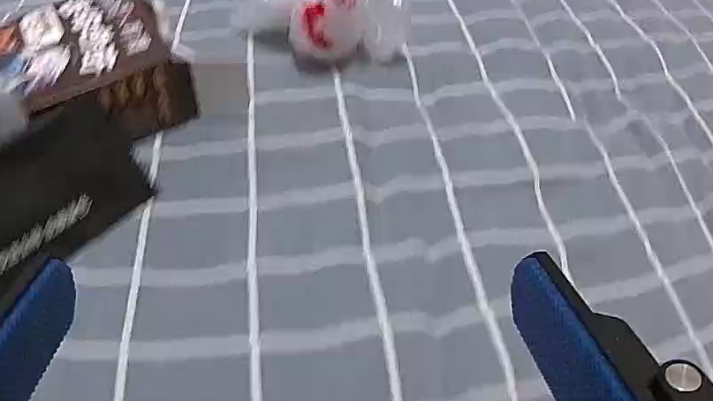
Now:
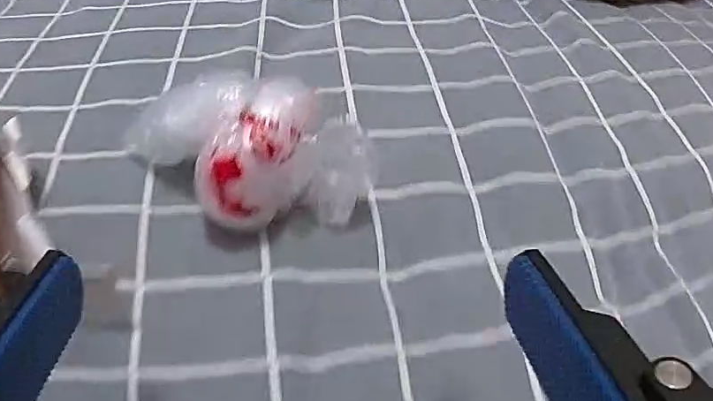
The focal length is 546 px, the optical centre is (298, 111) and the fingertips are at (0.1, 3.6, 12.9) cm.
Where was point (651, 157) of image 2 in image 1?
[635, 74]
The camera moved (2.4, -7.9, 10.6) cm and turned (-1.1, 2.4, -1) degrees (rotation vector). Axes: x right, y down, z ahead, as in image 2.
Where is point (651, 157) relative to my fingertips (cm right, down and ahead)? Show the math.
In image 1: (635, 74)
Lens distortion: too large to triangulate
Estimated depth ≈ 25.4 cm
Right of the camera ≈ 19.4 cm
Down from the camera ≈ 2.6 cm
Offset = (right, down, depth) - fingertips = (19.4, 2.6, 25.4) - (0.1, 3.6, 12.9) = (19.3, -1.0, 12.5) cm
Would closing now pinch that exact spot? no
